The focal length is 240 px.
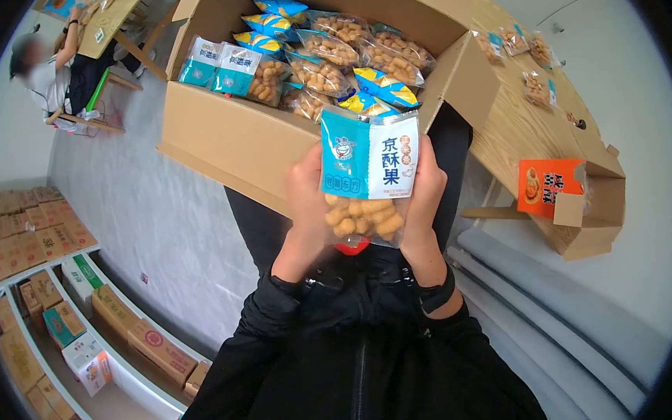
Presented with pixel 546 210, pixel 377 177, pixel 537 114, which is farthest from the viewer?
pixel 537 114

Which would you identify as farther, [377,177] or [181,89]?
[181,89]

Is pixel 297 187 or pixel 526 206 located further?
pixel 526 206

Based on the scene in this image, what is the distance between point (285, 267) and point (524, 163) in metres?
0.594

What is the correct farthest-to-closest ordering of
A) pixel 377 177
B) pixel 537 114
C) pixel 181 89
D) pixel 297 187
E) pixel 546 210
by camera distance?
pixel 537 114
pixel 546 210
pixel 181 89
pixel 297 187
pixel 377 177

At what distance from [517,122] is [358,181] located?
56.9 centimetres

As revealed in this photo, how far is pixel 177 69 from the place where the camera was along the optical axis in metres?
0.278

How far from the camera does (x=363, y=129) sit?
0.190 meters

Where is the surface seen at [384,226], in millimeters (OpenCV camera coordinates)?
(44, 15, 211)

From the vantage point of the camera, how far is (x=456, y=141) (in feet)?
1.114

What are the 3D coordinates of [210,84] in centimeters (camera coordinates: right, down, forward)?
(-20.6, -20.9, 31.3)

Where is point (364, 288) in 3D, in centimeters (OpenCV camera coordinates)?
(4.1, 11.4, 33.2)

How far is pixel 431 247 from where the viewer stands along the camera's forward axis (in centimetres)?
23.8

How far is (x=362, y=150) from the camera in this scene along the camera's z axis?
187 millimetres

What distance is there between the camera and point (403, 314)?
0.305 m

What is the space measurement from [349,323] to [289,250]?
0.148 metres

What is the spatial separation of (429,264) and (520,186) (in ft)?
1.494

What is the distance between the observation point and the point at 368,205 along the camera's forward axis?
19.7 centimetres

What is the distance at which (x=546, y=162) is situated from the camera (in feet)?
1.226

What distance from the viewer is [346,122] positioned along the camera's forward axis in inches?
7.23

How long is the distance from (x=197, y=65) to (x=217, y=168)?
0.193m

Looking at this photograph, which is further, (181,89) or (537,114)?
(537,114)

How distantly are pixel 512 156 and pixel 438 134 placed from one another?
34.5cm
